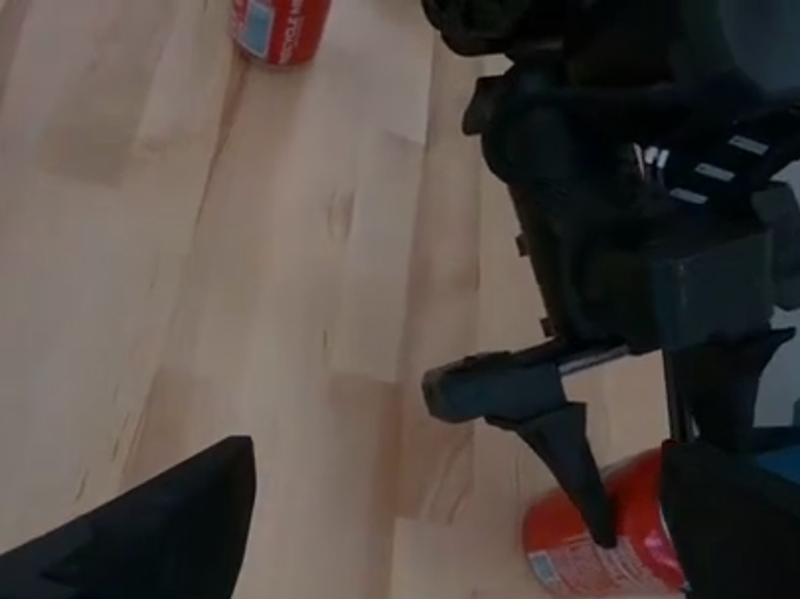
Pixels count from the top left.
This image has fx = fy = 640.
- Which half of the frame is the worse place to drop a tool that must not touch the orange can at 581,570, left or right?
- Right.
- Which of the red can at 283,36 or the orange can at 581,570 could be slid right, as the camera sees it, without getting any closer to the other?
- The orange can.
